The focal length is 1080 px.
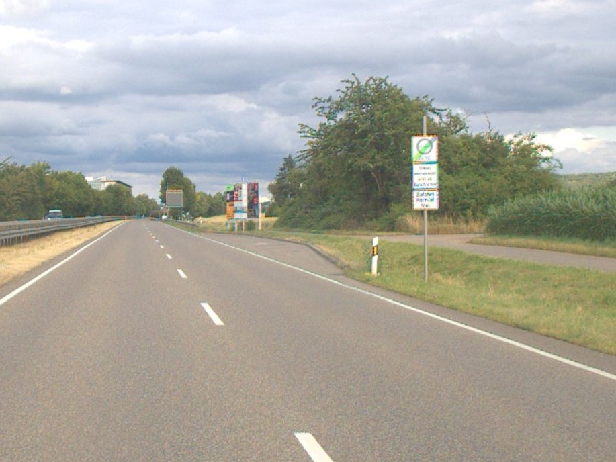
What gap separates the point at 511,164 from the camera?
6473cm

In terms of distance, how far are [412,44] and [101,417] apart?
19207mm

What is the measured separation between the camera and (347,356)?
12.3 meters

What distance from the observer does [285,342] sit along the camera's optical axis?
13500mm

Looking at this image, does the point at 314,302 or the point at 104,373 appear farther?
the point at 314,302

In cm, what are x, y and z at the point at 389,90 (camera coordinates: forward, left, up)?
(7127, -523, 872)

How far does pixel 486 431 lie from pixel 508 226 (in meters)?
37.9

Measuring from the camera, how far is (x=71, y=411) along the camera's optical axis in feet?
27.4

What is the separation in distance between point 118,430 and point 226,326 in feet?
25.2

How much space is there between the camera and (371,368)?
1137cm

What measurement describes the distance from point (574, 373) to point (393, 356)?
204cm

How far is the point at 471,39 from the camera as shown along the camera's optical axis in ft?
85.2

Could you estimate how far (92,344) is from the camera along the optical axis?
12.8 meters

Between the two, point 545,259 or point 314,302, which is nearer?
point 314,302

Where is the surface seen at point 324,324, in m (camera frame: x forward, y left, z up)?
(15.93, -0.23, -1.30)

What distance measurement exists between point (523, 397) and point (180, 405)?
9.95ft

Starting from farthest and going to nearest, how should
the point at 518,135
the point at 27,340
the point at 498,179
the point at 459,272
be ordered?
the point at 518,135, the point at 498,179, the point at 459,272, the point at 27,340

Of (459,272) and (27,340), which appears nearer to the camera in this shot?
(27,340)

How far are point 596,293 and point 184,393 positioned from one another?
14742 mm

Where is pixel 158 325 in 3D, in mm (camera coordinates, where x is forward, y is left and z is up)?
(15349, 2128, -1284)

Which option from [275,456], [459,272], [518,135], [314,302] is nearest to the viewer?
[275,456]

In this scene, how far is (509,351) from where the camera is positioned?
1301 centimetres

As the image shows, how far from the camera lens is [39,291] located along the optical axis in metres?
21.5
